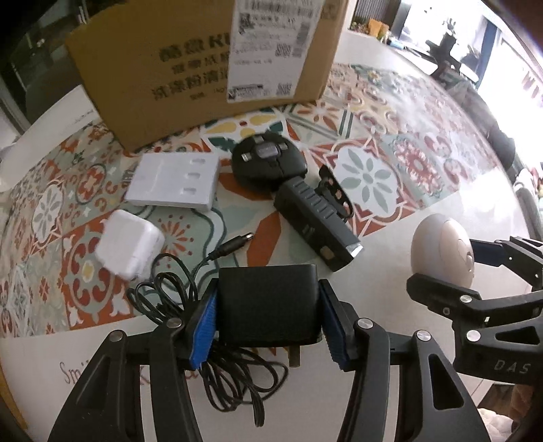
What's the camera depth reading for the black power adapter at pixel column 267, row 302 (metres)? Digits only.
0.099

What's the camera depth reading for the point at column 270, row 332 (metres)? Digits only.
0.093

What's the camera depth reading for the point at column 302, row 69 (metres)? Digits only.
0.161

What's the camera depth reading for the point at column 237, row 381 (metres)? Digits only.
0.110

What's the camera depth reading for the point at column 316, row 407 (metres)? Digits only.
0.113

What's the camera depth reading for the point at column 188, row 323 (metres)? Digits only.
0.075

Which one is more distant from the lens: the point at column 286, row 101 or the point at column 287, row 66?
point at column 286, row 101

